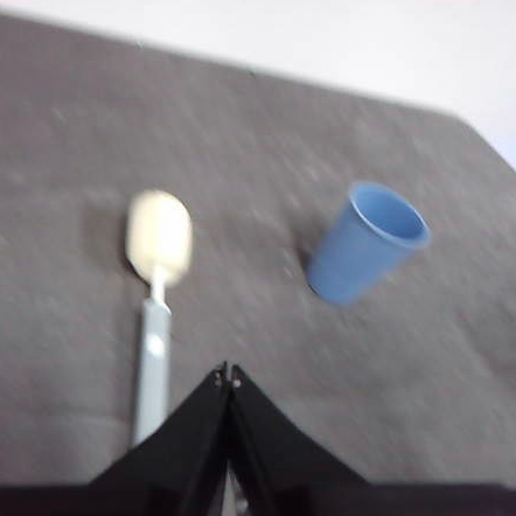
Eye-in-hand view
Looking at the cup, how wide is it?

Best guess: 7 cm.

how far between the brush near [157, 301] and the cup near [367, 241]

Around 19 cm.

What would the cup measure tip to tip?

That's around 12 cm.

